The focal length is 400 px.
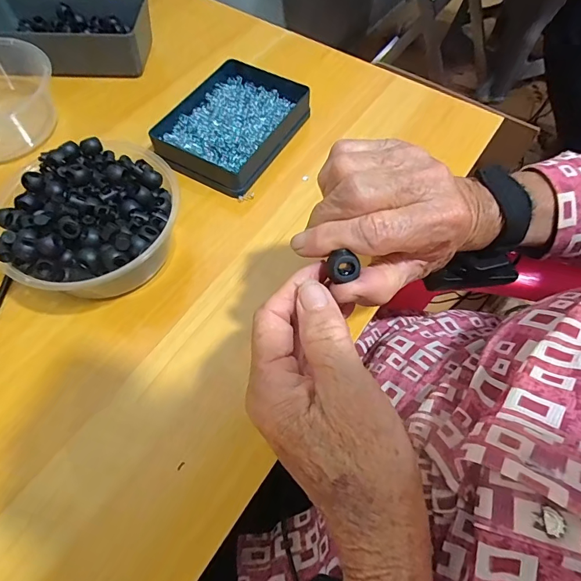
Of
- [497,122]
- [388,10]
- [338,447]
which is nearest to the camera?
[338,447]

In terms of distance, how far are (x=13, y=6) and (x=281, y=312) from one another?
55.0 cm

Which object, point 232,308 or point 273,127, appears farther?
point 273,127

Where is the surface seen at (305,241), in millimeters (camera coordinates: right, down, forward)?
(8, -26, 213)

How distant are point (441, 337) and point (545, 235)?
0.357 feet

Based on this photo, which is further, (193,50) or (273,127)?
(193,50)

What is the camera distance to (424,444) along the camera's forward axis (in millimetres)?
234

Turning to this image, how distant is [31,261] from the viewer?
284 millimetres

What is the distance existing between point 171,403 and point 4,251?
0.163 metres

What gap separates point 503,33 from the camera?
1.217m

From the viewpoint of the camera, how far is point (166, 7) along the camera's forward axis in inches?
21.21

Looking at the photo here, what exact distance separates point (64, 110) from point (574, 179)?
1.630 feet

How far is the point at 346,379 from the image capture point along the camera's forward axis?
0.550 ft

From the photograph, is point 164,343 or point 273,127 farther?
point 273,127

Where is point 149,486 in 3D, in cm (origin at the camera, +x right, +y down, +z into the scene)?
(-9.4, 13.1, 26.5)

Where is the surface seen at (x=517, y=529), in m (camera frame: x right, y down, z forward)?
(0.096, 0.101, 0.167)

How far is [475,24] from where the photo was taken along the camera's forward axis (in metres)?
1.161

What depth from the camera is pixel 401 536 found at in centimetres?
15.2

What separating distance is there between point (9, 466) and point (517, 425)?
1.033 ft

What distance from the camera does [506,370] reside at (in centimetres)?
23.7

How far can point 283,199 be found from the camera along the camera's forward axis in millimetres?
388

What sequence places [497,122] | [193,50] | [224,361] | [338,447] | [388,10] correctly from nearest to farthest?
1. [338,447]
2. [224,361]
3. [497,122]
4. [193,50]
5. [388,10]

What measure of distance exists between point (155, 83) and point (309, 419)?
1.545ft
